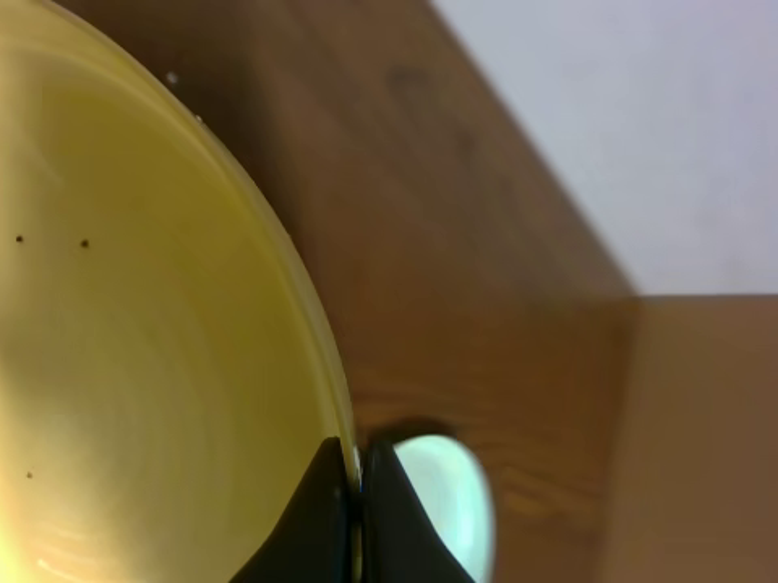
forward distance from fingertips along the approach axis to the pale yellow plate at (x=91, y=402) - 22 mm
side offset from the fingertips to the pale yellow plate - left by 56 mm
